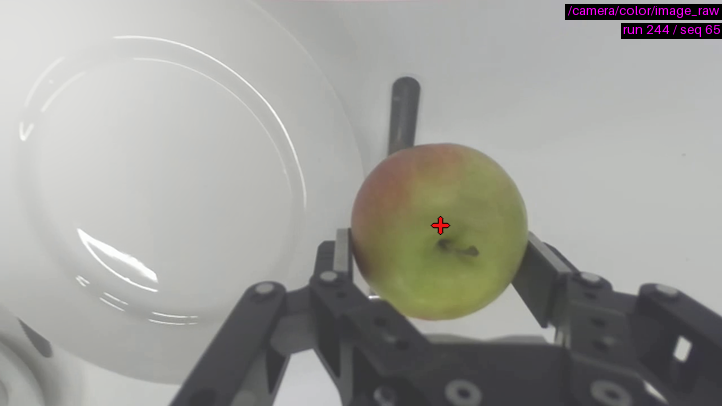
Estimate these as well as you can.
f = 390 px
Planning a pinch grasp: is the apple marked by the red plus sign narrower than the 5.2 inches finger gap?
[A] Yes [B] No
A
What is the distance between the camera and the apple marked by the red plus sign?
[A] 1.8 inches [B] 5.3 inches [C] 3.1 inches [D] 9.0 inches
B
